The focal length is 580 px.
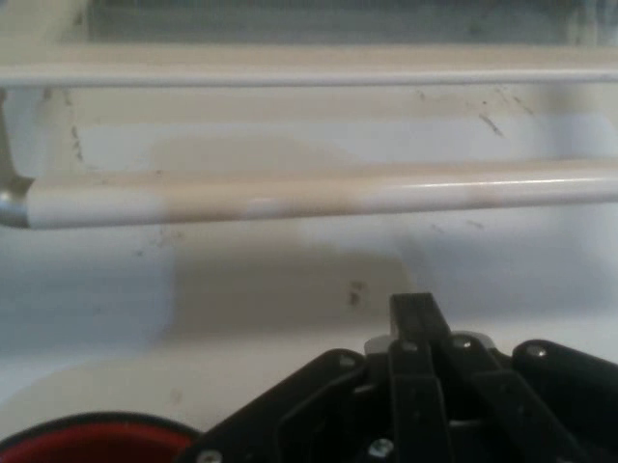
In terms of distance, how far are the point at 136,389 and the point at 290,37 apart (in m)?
0.267

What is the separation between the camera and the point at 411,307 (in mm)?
163

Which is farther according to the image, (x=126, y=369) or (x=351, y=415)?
(x=126, y=369)

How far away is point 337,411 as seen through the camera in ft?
0.415

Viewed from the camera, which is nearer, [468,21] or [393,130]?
[393,130]

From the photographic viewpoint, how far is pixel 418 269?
0.345 m

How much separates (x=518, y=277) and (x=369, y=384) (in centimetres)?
24.4

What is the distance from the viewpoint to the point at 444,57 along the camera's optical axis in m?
0.217

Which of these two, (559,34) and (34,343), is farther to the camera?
(559,34)

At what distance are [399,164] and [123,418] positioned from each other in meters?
0.234

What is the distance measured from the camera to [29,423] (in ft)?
0.925

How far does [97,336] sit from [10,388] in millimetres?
46

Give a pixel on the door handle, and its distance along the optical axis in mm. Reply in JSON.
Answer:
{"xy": [309, 193], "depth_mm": 213}

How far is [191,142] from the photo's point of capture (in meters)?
0.373

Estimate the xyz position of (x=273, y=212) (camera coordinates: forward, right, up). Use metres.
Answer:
(0.214, -0.013, 0.007)

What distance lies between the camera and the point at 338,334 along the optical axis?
0.320m

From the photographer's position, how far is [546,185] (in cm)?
22.7

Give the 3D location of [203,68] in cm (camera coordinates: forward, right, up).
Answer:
(19.8, -3.6, 5.5)
